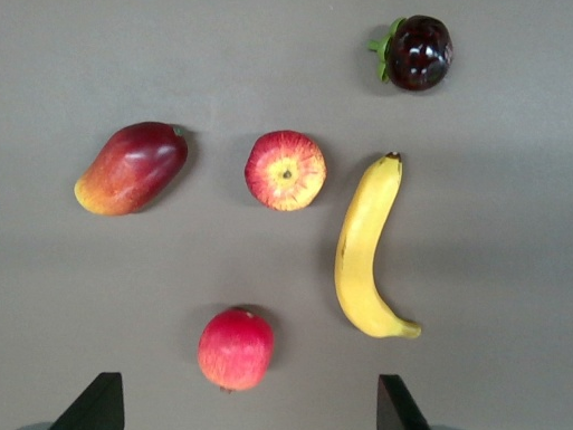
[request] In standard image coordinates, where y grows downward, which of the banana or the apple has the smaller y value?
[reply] the apple
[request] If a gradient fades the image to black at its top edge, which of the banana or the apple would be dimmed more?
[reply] the apple
